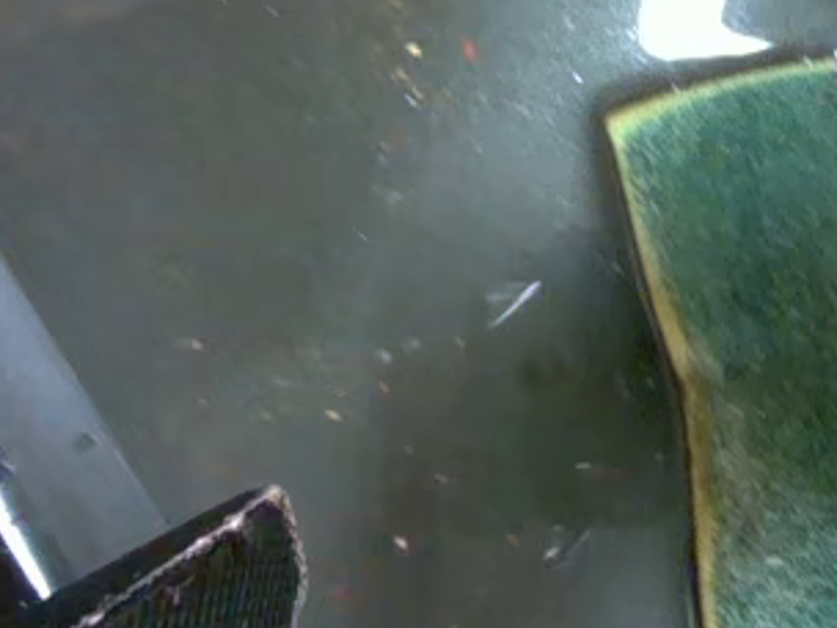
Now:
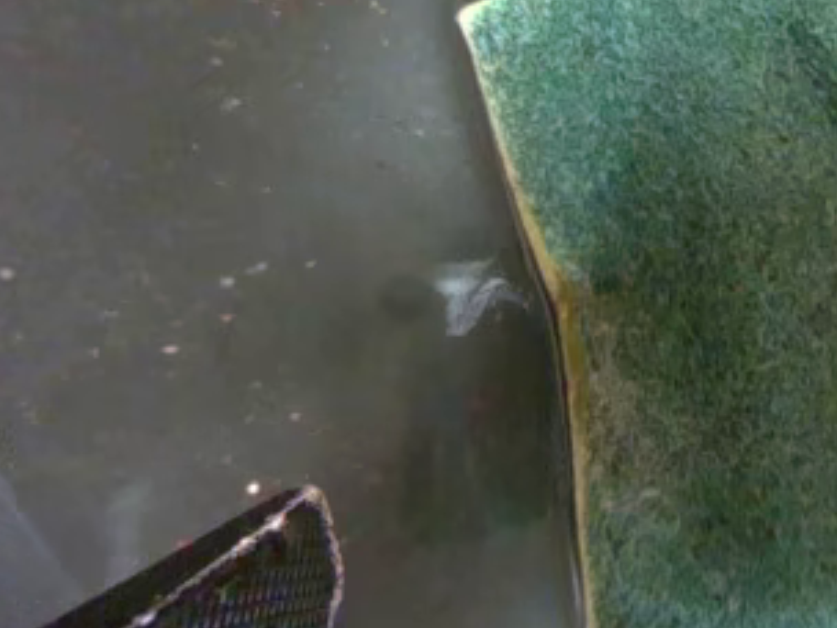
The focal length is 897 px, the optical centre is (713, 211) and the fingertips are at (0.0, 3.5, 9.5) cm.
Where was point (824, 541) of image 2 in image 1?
out of view
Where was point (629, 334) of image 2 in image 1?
[755, 417]
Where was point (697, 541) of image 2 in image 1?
[818, 607]
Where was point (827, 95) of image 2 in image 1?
out of view
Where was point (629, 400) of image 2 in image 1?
[755, 477]
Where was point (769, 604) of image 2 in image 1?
out of view
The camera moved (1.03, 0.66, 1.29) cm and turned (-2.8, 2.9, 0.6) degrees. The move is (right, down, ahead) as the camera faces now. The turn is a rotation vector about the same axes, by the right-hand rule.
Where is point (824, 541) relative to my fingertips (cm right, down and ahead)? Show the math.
In image 1: out of view, so can't triangulate
Depth ≈ 10.4 cm
Right of the camera = (x − centre x) × depth ÷ focal length = (824 − 713) × 10.4 ÷ 897 = 1.3 cm
Down from the camera = (y − centre y) × depth ÷ focal length = (541 − 211) × 10.4 ÷ 897 = 3.8 cm
From the fingertips = (right, down, depth) − fingertips = (1.3, 3.8, 10.4) − (0.0, 3.5, 9.5) = (1.3, 0.3, 0.9) cm
Between the fingers? maybe
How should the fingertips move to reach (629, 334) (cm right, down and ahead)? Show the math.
In image 1: (755, 417)
Lens distortion: small
Corrected for the turn = (755, 417) rotated by (2.8, -2.9, -0.6) degrees = (711, 371)
Shift in x = 711 − 629 = 82 px
Pixels from centre = 711 − 713 = -2 px
Depth = (focal length × move right − pixels from centre × move ahead) ÷ shift = (897 × 1.03 − (-2) × 1.29) ÷ 82 = (923.91 − (-2.58)) ÷ 82 = 926.49 ÷ 82 = 11.3 cm
Right of the camera = (x − centre x) × depth ÷ focal length = (629 − 713) × 11.3 ÷ 897 = -1.1 cm
Down from the camera = (y − centre y) × depth ÷ focal length = (334 − 211) × 11.3 ÷ 897 = 1.5 cm
From the fingertips = (right, down, depth) − fingertips = (-1.1, 1.5, 11.3) − (0.0, 3.5, 9.5) = (-1.1, -2.0, 1.8) cm
Between the fingers? no
